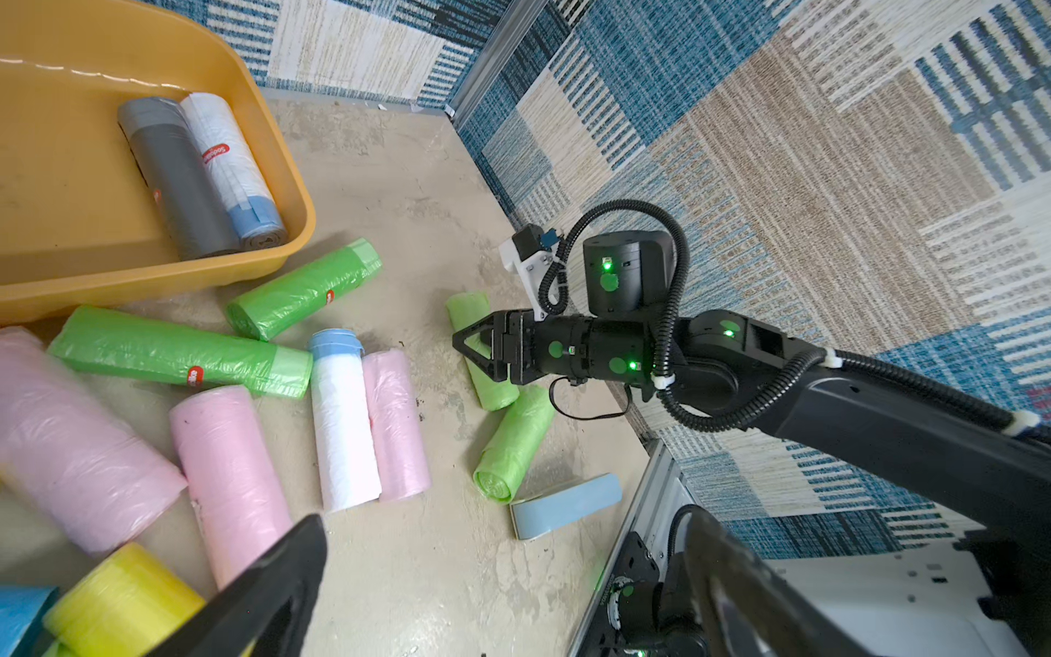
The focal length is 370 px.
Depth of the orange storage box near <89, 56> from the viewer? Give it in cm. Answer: Somewhere near 31.5cm.
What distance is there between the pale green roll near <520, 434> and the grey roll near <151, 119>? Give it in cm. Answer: About 43.4cm.
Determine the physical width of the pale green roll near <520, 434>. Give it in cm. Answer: 5.1cm or so.
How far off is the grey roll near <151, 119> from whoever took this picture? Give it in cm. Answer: Somewhere near 30.7cm.
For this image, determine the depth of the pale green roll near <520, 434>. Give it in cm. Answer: I'd estimate 41.9cm.
